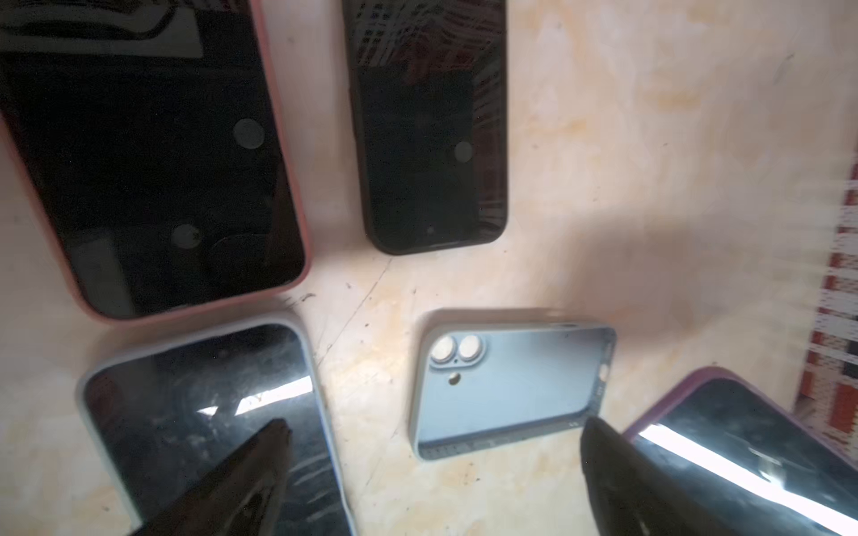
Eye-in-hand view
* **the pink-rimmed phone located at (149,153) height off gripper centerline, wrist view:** Up 7 cm.
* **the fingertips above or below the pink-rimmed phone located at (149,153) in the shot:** Below.
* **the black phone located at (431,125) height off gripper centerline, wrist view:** Up 8 cm.
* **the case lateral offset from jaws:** Right 5 cm.
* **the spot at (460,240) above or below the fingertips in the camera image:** Above.
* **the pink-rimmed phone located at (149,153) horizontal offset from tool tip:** Left 9 cm.
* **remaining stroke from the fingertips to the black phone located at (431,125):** 8 cm.
